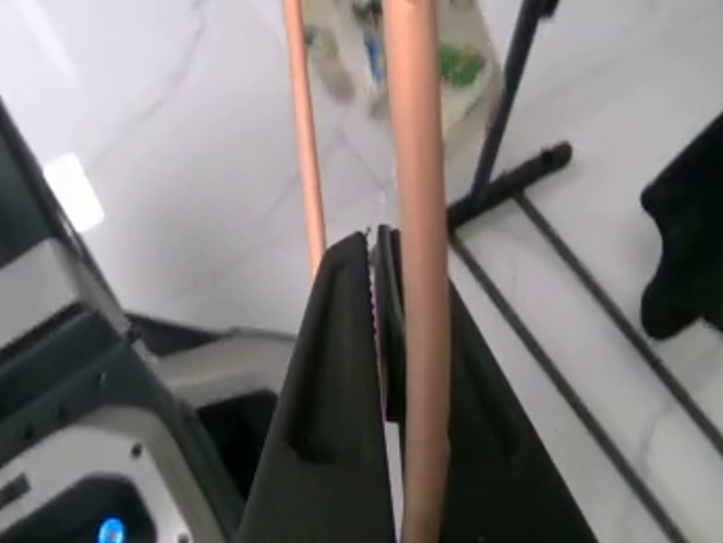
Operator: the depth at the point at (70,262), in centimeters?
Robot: 43.5
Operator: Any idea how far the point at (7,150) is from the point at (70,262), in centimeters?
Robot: 10.6
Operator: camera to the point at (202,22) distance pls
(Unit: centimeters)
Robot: 135.9
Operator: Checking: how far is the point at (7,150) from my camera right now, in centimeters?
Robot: 46.8
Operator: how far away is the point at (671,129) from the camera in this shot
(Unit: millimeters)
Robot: 1263
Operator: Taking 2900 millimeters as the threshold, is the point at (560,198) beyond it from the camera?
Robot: No
